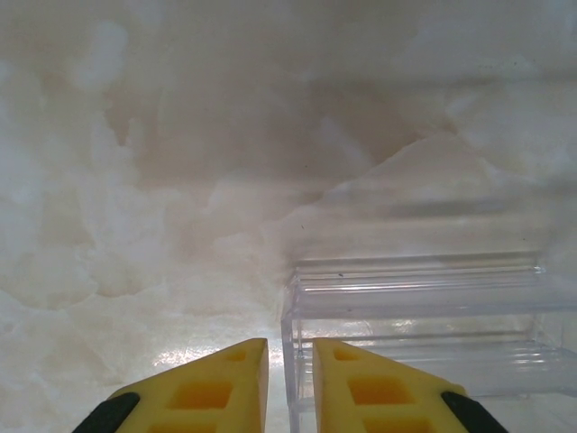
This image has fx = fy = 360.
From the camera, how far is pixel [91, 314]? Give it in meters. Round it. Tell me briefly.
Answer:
Maybe 0.15 meters.
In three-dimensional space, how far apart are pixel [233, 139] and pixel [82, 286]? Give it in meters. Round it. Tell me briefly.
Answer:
That's roughly 0.09 meters.
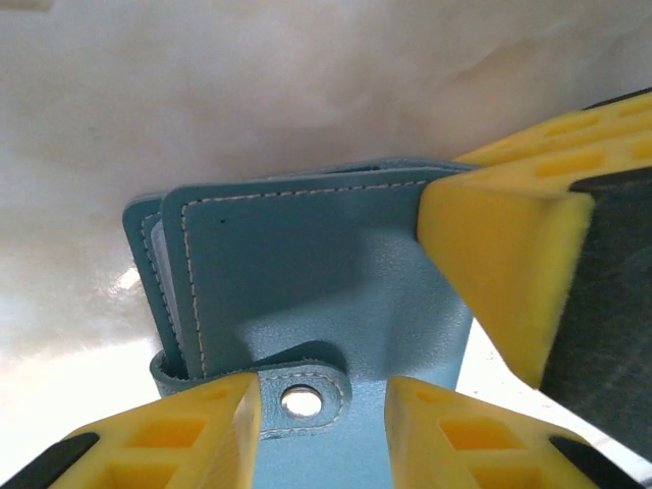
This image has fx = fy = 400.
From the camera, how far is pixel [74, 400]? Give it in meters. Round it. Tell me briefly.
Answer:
Maybe 0.11 meters.
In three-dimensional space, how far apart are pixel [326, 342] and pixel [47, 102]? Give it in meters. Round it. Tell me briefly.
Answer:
That's roughly 0.08 meters.
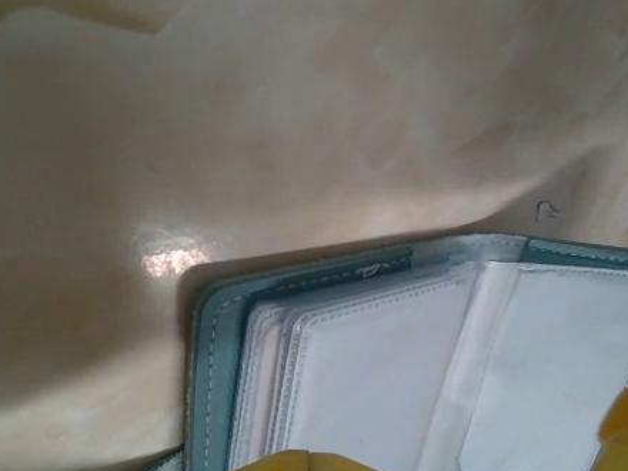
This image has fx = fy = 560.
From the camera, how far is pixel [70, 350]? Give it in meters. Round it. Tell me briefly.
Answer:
Maybe 0.09 meters.
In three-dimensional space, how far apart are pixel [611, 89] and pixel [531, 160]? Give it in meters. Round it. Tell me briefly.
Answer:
That's roughly 0.04 meters.
